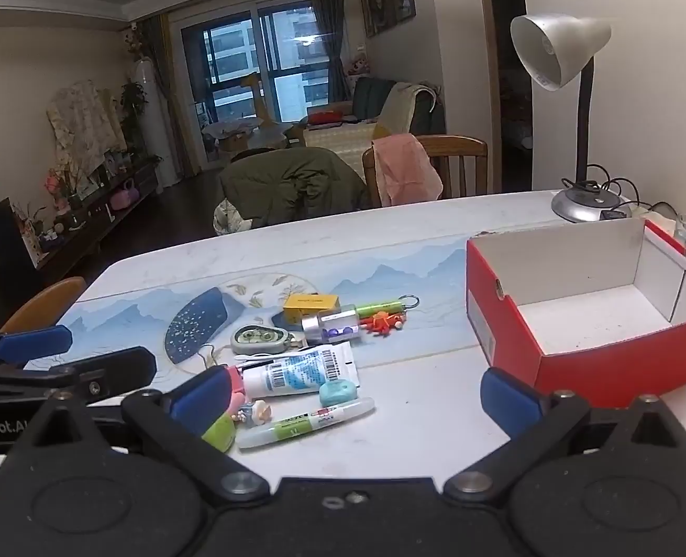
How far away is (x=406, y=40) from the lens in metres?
2.487

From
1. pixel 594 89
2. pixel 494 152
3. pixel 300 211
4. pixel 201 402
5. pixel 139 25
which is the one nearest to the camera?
pixel 201 402

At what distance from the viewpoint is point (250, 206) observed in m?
1.467

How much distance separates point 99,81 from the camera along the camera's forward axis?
328.7cm

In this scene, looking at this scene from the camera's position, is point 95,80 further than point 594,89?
Yes

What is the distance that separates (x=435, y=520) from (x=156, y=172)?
5076 millimetres

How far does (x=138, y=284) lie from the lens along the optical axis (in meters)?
0.718

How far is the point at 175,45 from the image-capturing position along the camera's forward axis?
13.309 ft

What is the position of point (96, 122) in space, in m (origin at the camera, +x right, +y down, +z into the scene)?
(-2.564, -1.605, 3.225)

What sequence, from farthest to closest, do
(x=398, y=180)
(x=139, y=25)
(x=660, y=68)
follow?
(x=139, y=25) > (x=398, y=180) > (x=660, y=68)

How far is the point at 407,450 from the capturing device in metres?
0.333

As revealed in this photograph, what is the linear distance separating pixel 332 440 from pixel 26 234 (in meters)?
2.965

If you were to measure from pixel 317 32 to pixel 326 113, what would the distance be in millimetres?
1639

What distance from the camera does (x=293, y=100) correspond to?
4.658 metres

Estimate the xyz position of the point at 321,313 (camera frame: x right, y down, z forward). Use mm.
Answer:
(-27, 43, 485)

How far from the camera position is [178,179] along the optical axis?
4.628 m

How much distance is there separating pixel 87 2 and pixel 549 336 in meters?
4.735

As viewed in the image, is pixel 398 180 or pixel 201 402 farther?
pixel 398 180

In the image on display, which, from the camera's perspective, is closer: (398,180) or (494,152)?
(398,180)

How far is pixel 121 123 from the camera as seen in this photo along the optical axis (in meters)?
3.713

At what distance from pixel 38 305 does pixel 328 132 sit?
2401 millimetres

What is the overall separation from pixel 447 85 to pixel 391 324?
2013 millimetres

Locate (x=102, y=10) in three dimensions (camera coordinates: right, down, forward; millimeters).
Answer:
(-2705, -2962, 2944)
